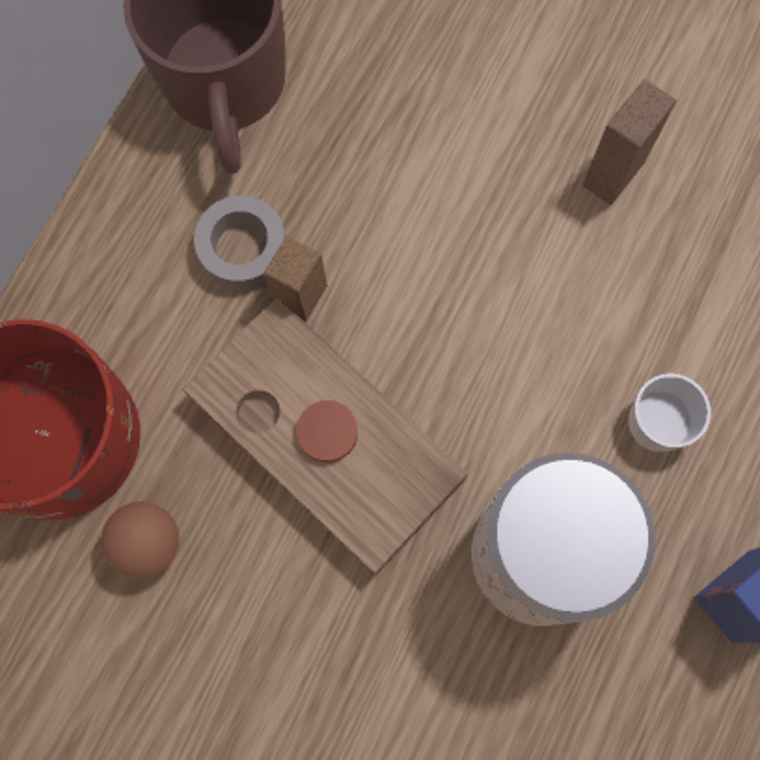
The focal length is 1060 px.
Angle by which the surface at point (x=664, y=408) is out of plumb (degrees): 90
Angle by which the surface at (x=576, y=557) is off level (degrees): 0
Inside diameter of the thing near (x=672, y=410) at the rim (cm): 3.6
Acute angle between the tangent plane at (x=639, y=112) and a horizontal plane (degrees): 0
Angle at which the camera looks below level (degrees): 76
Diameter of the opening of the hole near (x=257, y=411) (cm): 2.4
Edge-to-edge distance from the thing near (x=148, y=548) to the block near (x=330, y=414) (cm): 5.1
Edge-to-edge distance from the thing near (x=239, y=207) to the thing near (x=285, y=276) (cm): 0.7
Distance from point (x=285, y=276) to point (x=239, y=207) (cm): 7.1
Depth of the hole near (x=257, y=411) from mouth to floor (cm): 1.0
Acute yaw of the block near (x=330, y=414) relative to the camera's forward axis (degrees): 43
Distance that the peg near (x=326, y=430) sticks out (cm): 0.8
